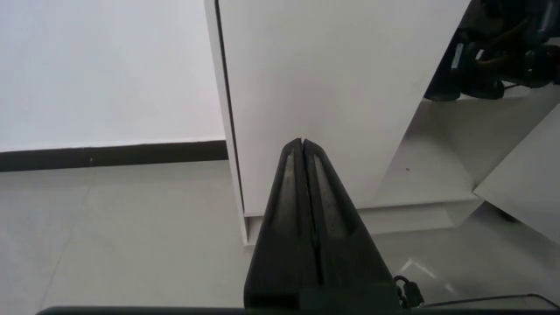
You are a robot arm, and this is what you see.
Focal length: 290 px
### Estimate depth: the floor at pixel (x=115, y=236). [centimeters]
53.9

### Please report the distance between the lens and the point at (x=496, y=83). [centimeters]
30.3

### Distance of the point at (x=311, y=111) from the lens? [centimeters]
30.3

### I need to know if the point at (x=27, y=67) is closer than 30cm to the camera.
no

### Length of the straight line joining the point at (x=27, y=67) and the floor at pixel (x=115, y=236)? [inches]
12.8

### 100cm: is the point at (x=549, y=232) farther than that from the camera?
no

